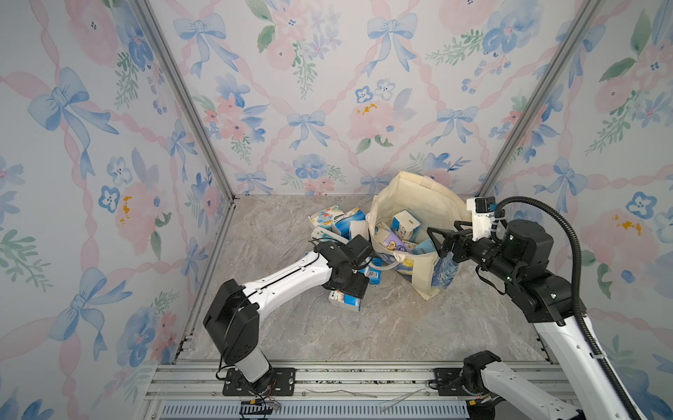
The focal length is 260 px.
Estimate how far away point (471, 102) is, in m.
0.93
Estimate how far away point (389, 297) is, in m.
0.93
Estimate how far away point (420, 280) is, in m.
0.84
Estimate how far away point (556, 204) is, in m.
0.84
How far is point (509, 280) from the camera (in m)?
0.50
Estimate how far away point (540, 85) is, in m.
0.86
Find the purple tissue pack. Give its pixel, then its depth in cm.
(394, 243), 82.2 cm
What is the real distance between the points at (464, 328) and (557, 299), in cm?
48.8
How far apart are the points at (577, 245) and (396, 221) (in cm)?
61.4
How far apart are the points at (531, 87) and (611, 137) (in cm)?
33.0
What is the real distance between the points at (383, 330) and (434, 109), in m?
0.80
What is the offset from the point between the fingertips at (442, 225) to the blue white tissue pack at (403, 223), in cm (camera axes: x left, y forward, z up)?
2.0, 32.4, 0.5
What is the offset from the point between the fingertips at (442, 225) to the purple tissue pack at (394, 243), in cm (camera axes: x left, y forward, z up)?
8.3, 16.8, -5.5
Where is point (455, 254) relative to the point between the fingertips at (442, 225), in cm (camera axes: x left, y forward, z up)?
0.3, -8.5, -6.2
